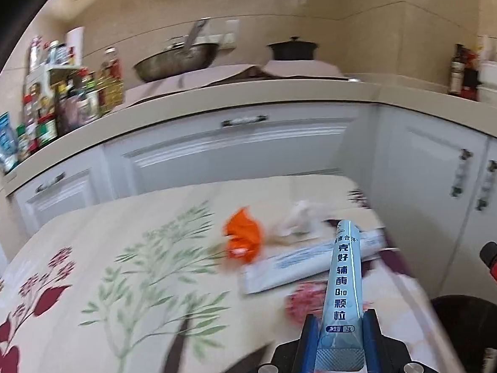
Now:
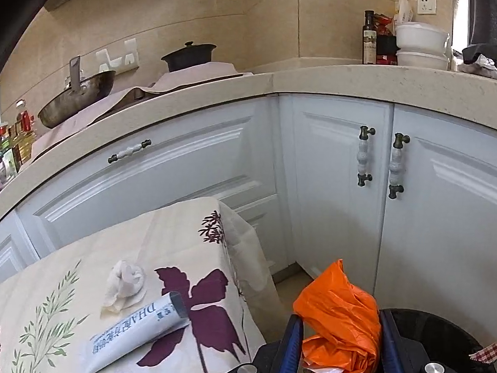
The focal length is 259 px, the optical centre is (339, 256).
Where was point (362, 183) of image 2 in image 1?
[454, 194]
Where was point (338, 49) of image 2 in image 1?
[428, 73]
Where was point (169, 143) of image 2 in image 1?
[279, 124]
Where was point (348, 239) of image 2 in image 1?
[425, 240]
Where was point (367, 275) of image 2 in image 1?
[436, 274]
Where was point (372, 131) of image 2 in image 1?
[470, 154]
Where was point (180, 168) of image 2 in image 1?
[285, 149]
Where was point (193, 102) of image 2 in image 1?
[310, 93]
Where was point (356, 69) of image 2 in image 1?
[460, 100]
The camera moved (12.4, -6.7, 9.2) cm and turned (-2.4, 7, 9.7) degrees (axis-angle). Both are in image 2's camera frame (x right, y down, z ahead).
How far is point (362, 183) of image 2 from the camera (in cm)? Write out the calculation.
Match in image 1: (454, 194)
Lens distortion: too large to triangulate
Estimated depth ~ 47.9 cm
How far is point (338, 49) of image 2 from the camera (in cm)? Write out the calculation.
Match in image 1: (428, 73)
Lens distortion: too large to triangulate
Estimated depth ~ 67.7 cm
